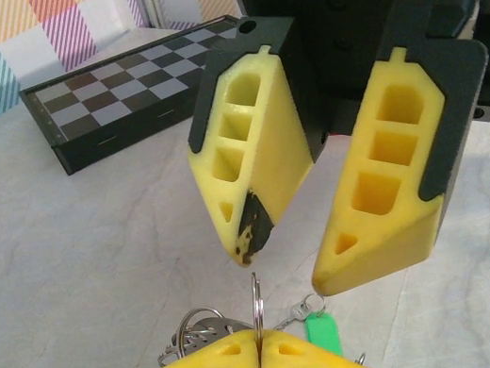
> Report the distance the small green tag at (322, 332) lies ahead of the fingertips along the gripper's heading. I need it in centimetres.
Still 13.5 centimetres.
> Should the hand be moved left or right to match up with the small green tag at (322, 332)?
That's right.
